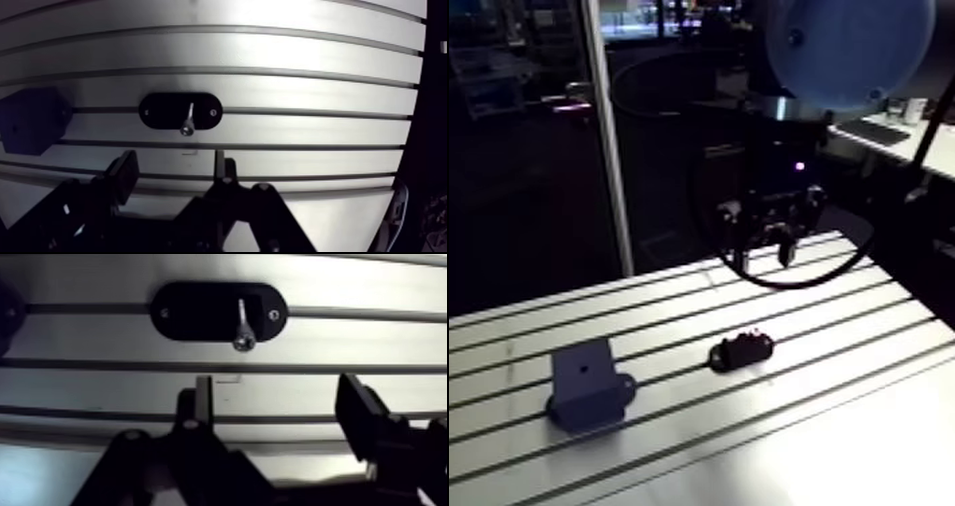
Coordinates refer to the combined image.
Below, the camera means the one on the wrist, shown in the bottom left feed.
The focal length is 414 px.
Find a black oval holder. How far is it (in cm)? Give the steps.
Pixel: (190, 311)
Endpoints: (148, 311), (288, 311)
Apparent span = 288 − 148 = 140 px
Real span ≈ 10.6 cm
Depth = focal length × real span / apparent span = 414 × 10.6 / 140 = 31.3 cm
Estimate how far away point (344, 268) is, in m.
0.30
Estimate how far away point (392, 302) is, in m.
0.31
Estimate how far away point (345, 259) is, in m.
0.30
